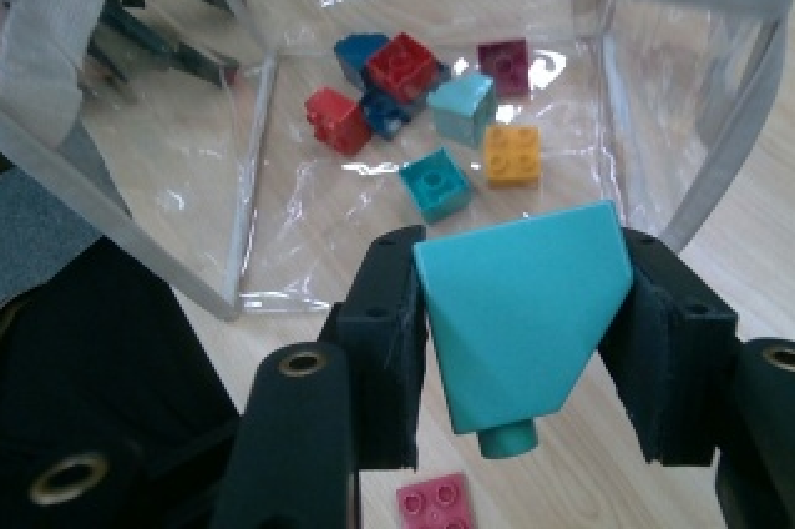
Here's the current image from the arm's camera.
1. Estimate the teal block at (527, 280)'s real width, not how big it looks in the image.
2.8 centimeters
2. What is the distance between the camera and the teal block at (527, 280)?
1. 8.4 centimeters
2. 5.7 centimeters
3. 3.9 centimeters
1
